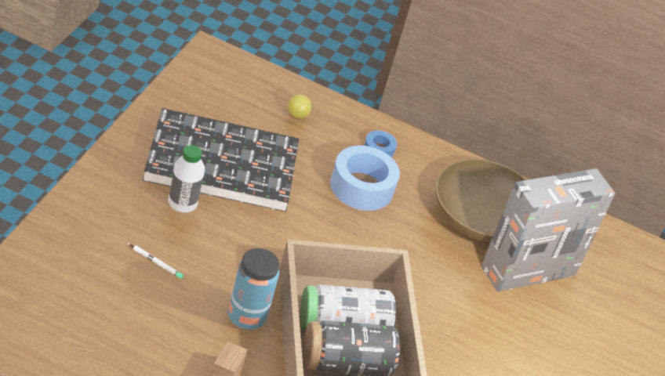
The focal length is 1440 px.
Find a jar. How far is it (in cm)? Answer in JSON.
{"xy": [347, 305], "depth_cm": 223.9}
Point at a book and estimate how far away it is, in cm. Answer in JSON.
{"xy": [226, 158], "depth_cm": 249.7}
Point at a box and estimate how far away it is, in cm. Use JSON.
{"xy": [546, 229], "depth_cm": 235.7}
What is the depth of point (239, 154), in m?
2.51
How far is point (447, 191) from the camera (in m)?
2.56
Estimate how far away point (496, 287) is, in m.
2.43
